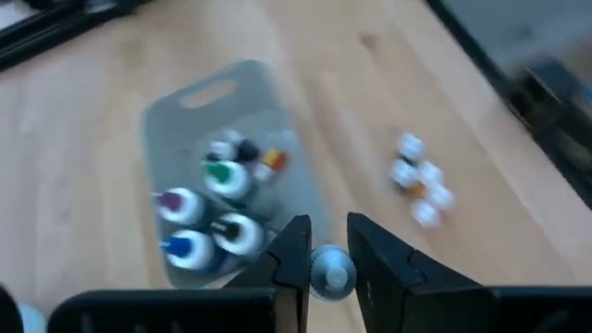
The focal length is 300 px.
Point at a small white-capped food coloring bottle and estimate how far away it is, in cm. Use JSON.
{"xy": [330, 271], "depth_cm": 8.7}
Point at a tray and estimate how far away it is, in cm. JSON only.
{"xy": [185, 110], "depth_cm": 31.2}
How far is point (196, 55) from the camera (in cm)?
42.1
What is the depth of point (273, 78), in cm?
37.8
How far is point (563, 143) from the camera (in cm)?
27.7
